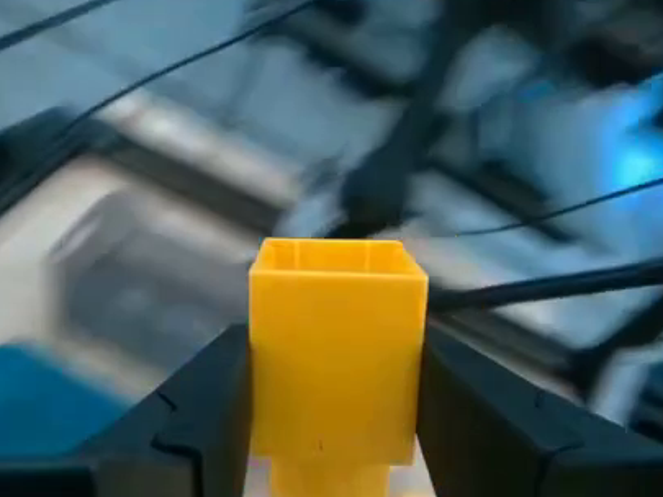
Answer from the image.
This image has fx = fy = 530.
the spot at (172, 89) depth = 94 inches
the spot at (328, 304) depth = 4 inches
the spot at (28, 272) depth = 20 inches
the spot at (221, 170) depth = 29 inches
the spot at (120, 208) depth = 21 inches
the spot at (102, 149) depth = 26 inches
